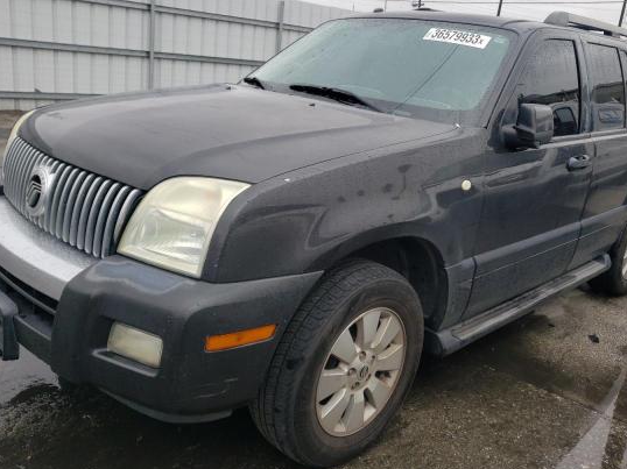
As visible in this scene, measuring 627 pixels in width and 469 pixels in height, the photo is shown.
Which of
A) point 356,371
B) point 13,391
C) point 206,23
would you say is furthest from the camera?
point 206,23

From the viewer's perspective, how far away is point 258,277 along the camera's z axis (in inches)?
77.4

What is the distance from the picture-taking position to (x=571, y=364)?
3.56m

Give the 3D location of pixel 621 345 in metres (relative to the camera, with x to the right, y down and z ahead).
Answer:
(1.92, 0.69, 3.90)

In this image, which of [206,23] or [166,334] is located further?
[206,23]

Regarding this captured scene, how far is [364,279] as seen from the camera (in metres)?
2.27

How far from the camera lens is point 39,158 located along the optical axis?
98.2 inches

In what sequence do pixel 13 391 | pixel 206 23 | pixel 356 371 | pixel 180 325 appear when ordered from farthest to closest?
pixel 206 23 → pixel 13 391 → pixel 356 371 → pixel 180 325

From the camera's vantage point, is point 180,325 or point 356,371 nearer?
point 180,325

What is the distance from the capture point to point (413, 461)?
8.40 ft

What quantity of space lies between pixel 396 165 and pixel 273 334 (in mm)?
784

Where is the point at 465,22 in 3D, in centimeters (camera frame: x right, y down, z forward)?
(79, -110, 324)

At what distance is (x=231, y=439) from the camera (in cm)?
262

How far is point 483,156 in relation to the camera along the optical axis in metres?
2.70

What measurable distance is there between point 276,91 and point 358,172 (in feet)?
4.11

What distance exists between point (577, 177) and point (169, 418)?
97.0 inches

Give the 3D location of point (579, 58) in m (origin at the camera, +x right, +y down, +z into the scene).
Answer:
(1.48, -0.98, 3.45)

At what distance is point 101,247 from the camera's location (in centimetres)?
214

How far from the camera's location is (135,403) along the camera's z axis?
2.01m

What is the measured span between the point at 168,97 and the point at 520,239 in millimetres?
1807

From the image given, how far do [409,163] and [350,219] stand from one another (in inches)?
15.5

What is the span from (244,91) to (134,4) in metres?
8.84

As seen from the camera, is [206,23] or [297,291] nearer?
[297,291]
